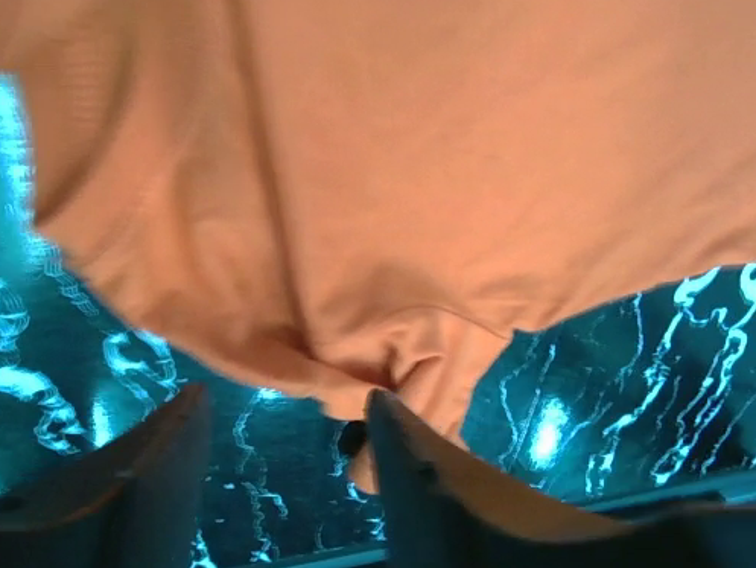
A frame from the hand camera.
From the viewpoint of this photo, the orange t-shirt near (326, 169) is 22.8 centimetres away.
